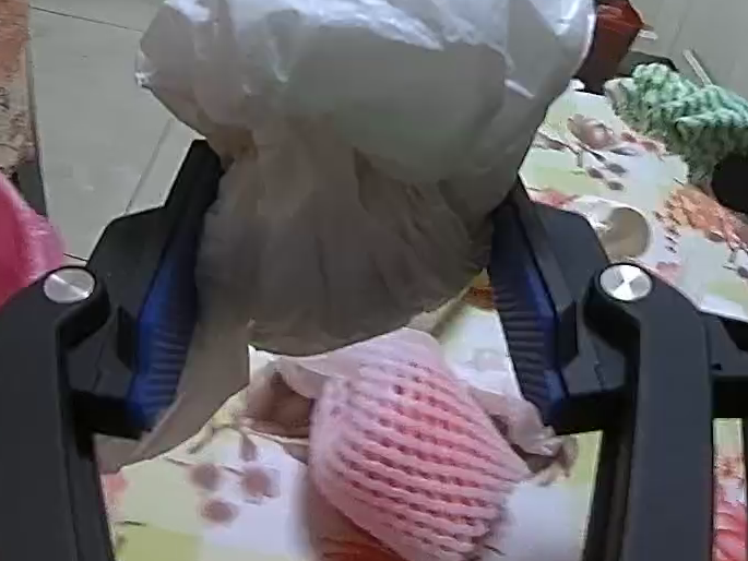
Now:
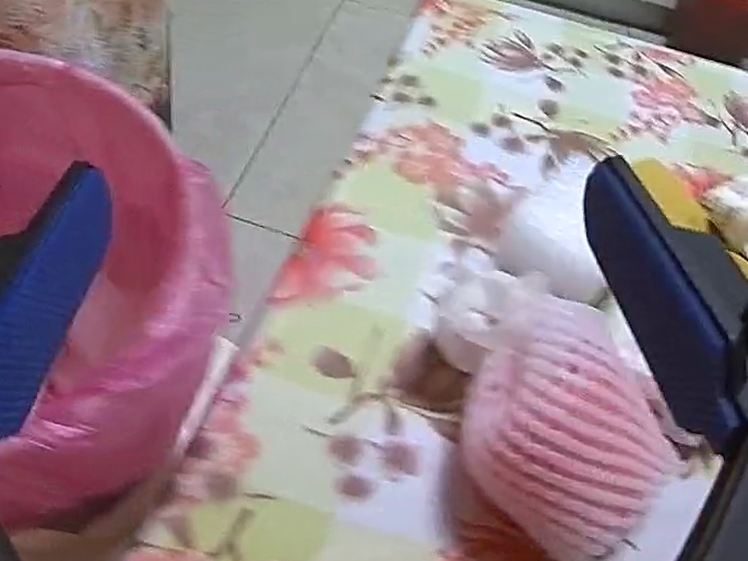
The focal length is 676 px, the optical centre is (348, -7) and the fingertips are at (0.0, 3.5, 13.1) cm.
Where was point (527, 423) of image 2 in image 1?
[362, 443]
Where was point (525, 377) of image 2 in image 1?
[356, 400]
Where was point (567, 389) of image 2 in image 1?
[396, 409]
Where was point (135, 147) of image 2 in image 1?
out of view
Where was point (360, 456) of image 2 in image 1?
[220, 482]
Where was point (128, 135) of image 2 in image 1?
out of view
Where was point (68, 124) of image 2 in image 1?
out of view
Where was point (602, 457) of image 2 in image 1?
[440, 471]
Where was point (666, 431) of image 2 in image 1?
[513, 440]
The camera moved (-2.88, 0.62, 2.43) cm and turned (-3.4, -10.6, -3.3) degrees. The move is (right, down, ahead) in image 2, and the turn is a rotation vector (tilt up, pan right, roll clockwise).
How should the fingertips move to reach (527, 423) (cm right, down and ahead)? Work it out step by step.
Match in image 1: (362, 443)
Lens distortion: too large to triangulate
Depth ≈ 20.6 cm
Right of the camera ≈ 6.6 cm
Down from the camera ≈ 15.9 cm
Offset = (right, down, depth) - fingertips = (6.6, 15.9, 20.6) - (0.0, 3.5, 13.1) = (6.6, 12.4, 7.5) cm
Between the fingers? no
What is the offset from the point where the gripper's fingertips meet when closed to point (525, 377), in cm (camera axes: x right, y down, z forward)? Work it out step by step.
Match in image 1: (356, 400)
Lens distortion: too large to triangulate
Depth ≈ 22.6 cm
Right of the camera ≈ 6.9 cm
Down from the camera ≈ 15.0 cm
Offset = (right, down, depth) - fingertips = (6.9, 15.0, 22.6) - (0.0, 3.5, 13.1) = (6.9, 11.5, 9.5) cm
Between the fingers? no
